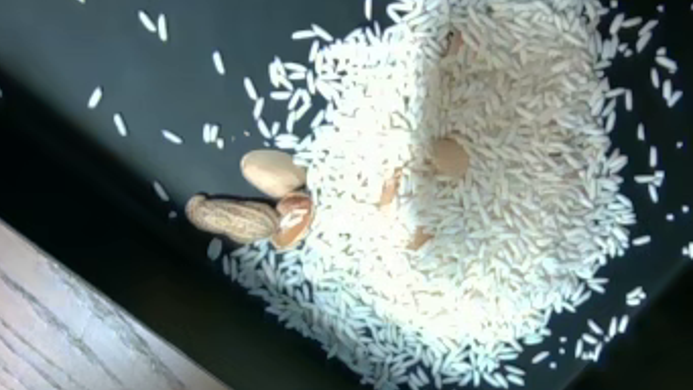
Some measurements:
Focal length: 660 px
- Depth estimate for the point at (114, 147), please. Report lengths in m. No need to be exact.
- It's 0.20 m away.
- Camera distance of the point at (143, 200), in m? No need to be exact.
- Roughly 0.21 m from the viewpoint.
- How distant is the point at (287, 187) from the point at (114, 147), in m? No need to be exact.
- Approximately 0.05 m.
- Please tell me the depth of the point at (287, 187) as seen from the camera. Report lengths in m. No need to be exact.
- 0.20 m from the camera.
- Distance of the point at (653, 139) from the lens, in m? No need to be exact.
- Roughly 0.20 m.
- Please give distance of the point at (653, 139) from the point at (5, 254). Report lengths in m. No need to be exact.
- Roughly 0.21 m in a straight line.
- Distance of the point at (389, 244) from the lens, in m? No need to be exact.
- About 0.20 m.
